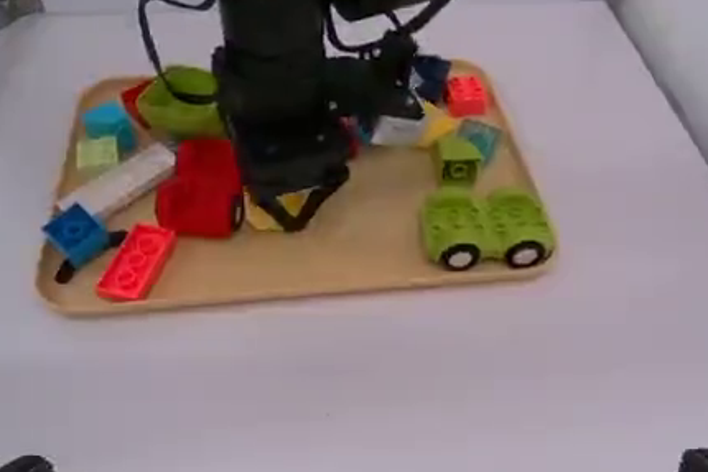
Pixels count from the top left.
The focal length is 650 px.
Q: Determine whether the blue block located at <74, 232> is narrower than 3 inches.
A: yes
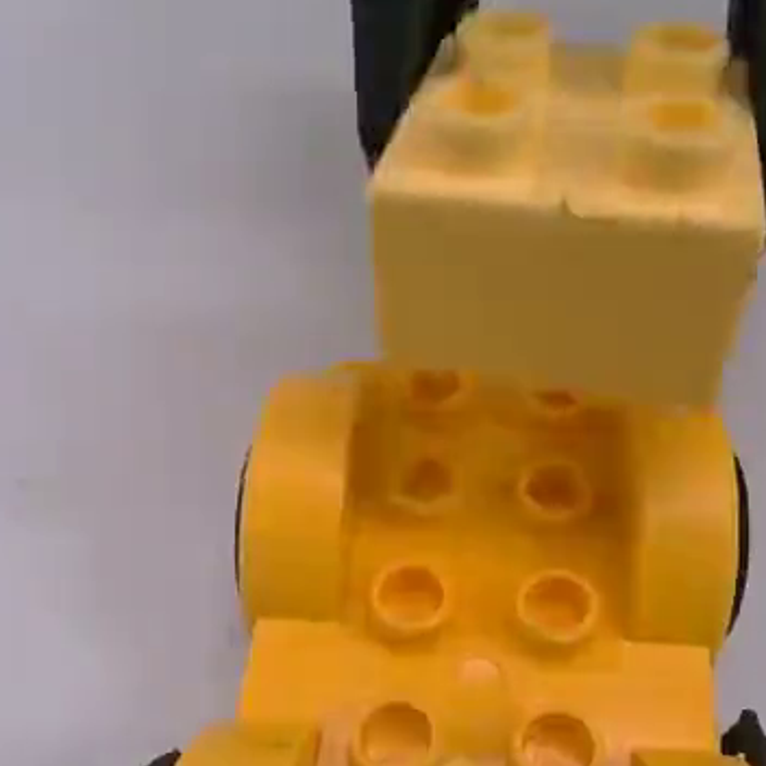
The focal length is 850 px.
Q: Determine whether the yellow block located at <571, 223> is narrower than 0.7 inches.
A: no
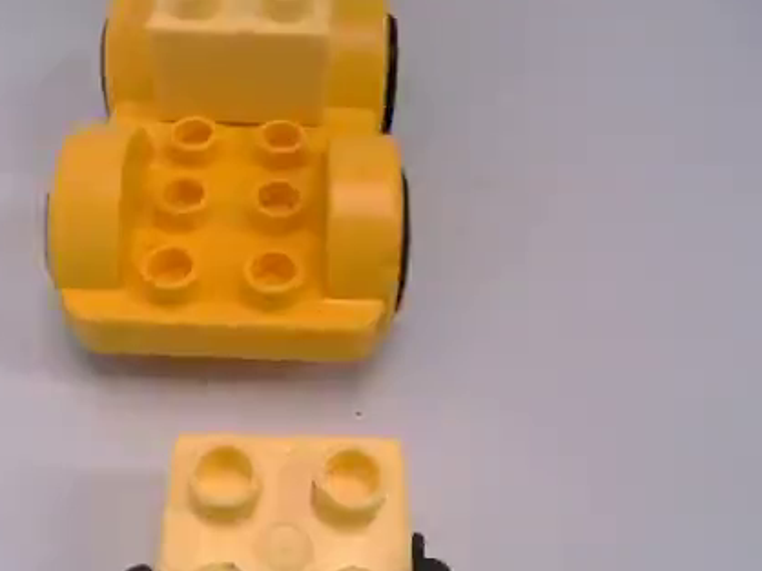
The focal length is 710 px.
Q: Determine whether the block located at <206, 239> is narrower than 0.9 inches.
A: no
